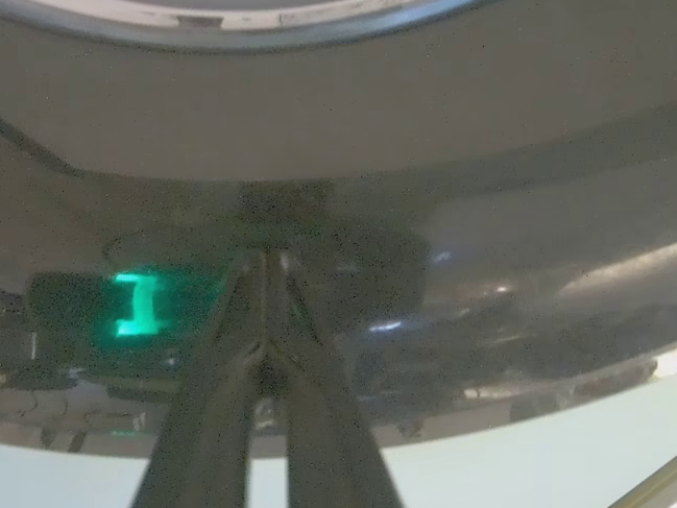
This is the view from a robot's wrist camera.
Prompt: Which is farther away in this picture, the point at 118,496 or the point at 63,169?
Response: the point at 118,496

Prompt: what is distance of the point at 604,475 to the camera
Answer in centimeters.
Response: 44.9cm

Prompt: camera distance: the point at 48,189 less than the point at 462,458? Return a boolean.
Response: true

